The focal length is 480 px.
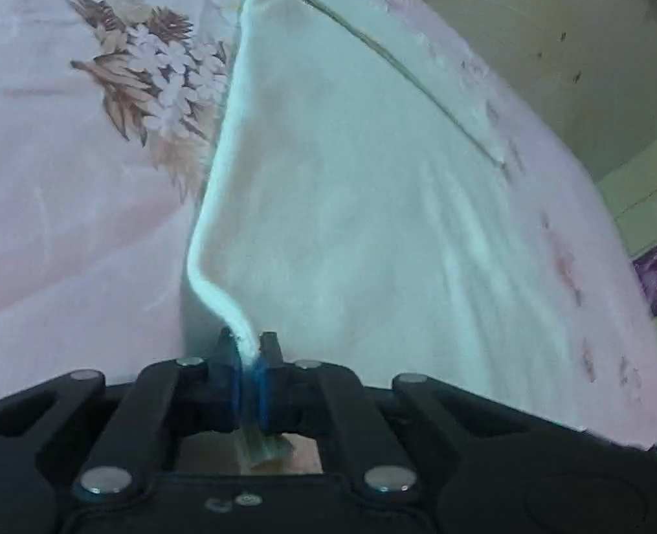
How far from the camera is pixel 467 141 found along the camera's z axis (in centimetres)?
49.6

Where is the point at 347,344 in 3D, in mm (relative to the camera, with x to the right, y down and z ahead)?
(8, 31, 194)

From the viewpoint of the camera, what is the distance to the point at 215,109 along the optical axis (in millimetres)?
208

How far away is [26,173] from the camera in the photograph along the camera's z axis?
0.409ft

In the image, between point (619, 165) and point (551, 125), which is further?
point (619, 165)

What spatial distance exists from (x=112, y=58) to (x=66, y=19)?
0.097 ft

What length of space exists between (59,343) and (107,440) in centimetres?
5.8

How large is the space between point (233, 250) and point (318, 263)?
0.045 m

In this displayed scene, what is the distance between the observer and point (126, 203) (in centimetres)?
14.9

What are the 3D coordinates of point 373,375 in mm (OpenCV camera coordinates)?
(19, 45, 196)

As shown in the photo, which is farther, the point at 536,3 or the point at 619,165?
the point at 619,165

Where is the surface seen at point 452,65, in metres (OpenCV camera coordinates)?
(0.206, -0.312, 0.701)

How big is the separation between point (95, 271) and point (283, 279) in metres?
0.074

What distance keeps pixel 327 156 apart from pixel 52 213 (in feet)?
0.517

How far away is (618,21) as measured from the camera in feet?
6.165

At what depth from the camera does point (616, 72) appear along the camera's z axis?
213.3cm

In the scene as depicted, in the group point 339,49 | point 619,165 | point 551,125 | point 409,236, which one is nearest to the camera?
point 409,236

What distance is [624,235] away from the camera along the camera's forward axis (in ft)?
8.638

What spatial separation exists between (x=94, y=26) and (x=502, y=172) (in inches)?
19.36

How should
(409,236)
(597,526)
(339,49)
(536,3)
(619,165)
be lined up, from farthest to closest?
(619,165)
(536,3)
(339,49)
(409,236)
(597,526)

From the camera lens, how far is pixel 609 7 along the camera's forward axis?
5.947 ft

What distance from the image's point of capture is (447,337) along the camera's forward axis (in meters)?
0.253

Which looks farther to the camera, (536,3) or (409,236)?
(536,3)
